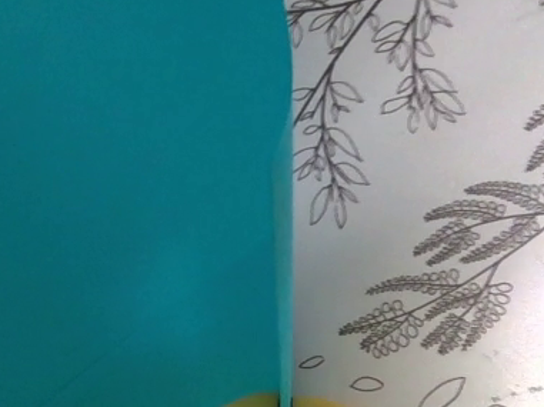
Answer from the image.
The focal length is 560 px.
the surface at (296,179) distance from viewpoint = 114 mm
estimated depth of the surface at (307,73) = 114 mm
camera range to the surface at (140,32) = 116 mm
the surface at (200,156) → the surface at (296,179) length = 20 mm
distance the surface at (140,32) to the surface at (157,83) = 11 mm
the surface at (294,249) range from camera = 115 mm
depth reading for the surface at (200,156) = 115 mm
